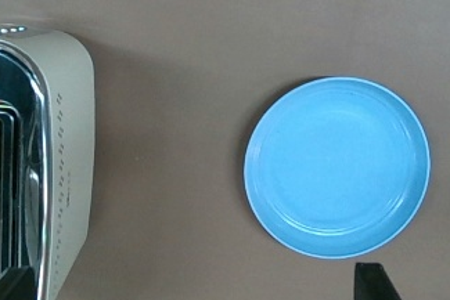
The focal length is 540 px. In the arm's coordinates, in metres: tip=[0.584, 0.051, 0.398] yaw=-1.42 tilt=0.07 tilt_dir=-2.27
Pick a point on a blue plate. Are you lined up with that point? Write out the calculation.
Blue plate: pixel (338, 166)
Spot straight below the gripper: (204, 76)
Gap right in the picture ~ 0.142 m
Gap up in the picture ~ -0.100 m
Picture right, in the arm's axes = (cos(yaw), sin(yaw)) = (cos(-1.42), sin(-1.42)) = (0.150, -0.989)
Picture up, in the arm's axes = (-sin(yaw), cos(yaw)) = (0.989, 0.150)
Move = gap right * picture right + gap up * picture up = 0.142 * (0.150, -0.989) + (-0.100) * (0.989, 0.150) = (-0.078, -0.155) m
New position = tip + move = (0.584, 0.051) + (-0.078, -0.155) = (0.506, -0.104) m
Distance to move = sqrt((-0.078)**2 + (-0.155)**2) = 0.174 m
Lined up (within 0.02 m)? 0.174 >= 0.02, so no
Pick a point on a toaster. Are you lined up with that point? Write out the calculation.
Toaster: pixel (47, 163)
Spot straight below the gripper: (204, 76)
Gap right in the picture ~ -0.114 m
Gap up in the picture ~ -0.034 m
Picture right, in the arm's axes = (cos(yaw), sin(yaw)) = (cos(-1.42), sin(-1.42)) = (0.150, -0.989)
Picture up, in the arm's axes = (-sin(yaw), cos(yaw)) = (0.989, 0.150)
Move = gap right * picture right + gap up * picture up = -0.114 * (0.150, -0.989) + (-0.034) * (0.989, 0.150) = (-0.051, 0.108) m
New position = tip + move = (0.584, 0.051) + (-0.051, 0.108) = (0.533, 0.159) m
Distance to move = sqrt((-0.051)**2 + 0.108**2) = 0.119 m
Lined up (within 0.02 m)? 0.119 >= 0.02, so no
